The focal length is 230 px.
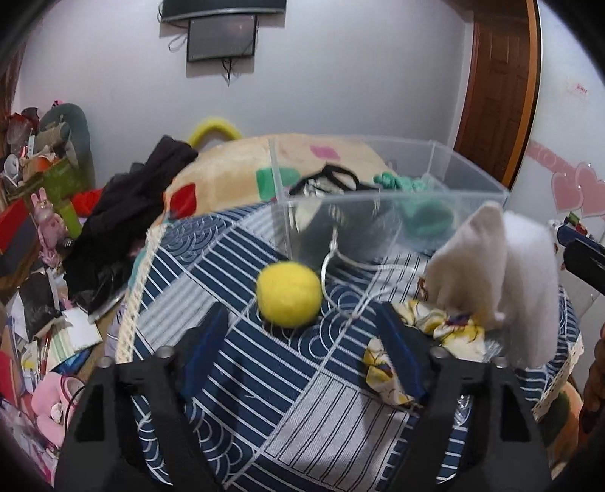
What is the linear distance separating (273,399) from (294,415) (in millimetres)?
18

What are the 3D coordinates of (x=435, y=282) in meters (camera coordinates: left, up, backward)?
(-0.098, -0.028, -0.150)

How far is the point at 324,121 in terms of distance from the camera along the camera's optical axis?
1464 mm

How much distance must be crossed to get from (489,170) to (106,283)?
97.49 inches

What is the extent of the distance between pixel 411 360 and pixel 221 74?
5.045 feet

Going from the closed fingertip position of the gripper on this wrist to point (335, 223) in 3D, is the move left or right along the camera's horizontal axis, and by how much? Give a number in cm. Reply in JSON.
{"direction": "right", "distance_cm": 2.4}

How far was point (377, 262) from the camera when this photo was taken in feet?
0.696

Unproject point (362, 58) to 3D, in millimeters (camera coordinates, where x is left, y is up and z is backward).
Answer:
(-411, 1291, -1194)

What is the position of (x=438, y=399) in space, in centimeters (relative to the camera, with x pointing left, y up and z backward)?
(-3.9, -4.4, -4.7)

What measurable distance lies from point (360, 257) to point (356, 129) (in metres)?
1.655

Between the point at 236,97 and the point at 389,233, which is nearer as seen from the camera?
the point at 389,233

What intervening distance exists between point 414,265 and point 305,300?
0.406ft

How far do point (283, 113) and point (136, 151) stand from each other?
1013 mm

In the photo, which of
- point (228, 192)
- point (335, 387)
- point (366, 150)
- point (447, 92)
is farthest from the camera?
point (447, 92)

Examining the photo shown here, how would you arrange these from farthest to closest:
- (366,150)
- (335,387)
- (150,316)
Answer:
(366,150)
(150,316)
(335,387)

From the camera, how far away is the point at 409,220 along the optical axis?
18.5 centimetres

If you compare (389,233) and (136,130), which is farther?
(136,130)

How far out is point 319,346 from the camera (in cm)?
15.9

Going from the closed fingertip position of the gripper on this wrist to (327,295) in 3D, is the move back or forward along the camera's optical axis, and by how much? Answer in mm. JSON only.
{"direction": "forward", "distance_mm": 56}

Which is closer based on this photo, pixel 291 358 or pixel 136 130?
pixel 291 358

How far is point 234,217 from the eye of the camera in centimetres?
25.3

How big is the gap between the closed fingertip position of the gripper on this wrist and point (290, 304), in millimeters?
20

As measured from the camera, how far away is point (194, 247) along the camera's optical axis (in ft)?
0.726

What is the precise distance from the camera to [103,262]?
443 mm

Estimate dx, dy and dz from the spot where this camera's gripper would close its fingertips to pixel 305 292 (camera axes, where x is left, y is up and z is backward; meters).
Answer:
(-0.002, 0.003, -0.022)

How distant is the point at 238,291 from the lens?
18.9cm

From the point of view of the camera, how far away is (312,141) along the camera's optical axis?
0.280 metres
